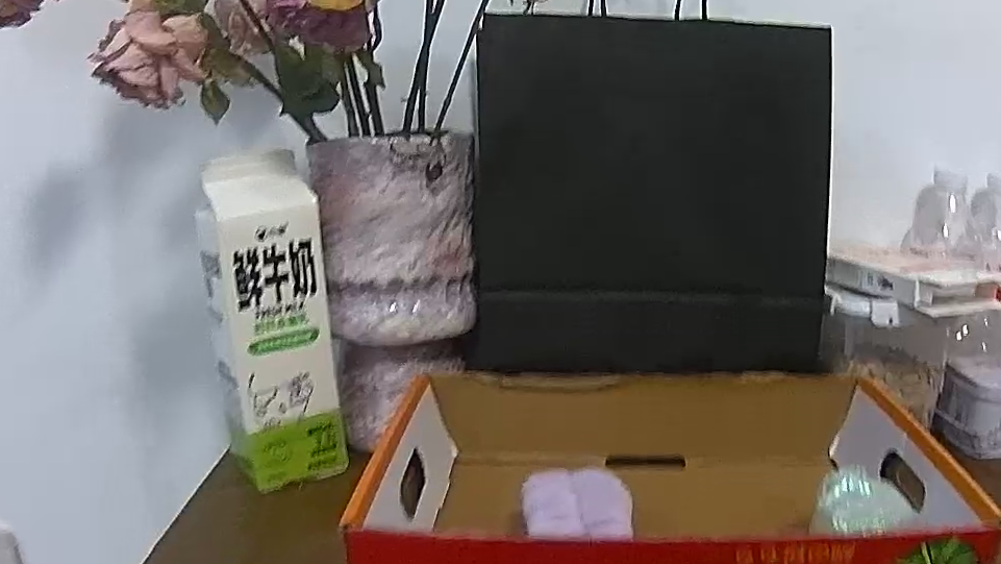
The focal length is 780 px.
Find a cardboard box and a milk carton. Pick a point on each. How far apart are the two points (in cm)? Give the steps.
Cardboard box: at (724, 465), depth ≈ 55.8 cm
Milk carton: at (261, 239), depth ≈ 48.5 cm
Gap across the image ≈ 35.6 cm
Depth gap = 55.8 - 48.5 = 7.3 cm
Total distance = sqrt(gap across the image^2 + depth gap^2) = sqrt(35.6^2 + 7.3^2) = 36.3 cm
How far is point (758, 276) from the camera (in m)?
0.535
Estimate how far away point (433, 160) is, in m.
0.508
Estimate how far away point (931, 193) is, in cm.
61.1
